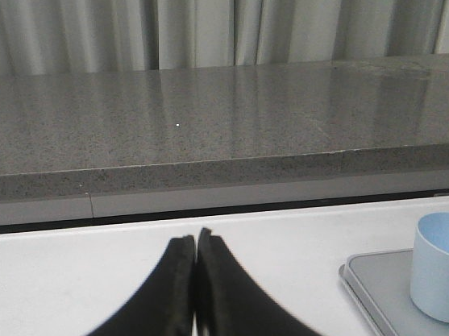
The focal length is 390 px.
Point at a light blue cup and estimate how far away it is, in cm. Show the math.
Location: (431, 275)
Opposite edges: (431, 213), (431, 317)
Apparent size = 317 − 213 = 104 px
Real size ≈ 9.5 cm
Distance from the camera = focal length × real size / apparent size = 390 × 9.5 / 104 = 35.6 cm
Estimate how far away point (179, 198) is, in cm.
58.4
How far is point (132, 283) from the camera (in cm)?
47.7
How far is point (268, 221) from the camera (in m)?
0.581
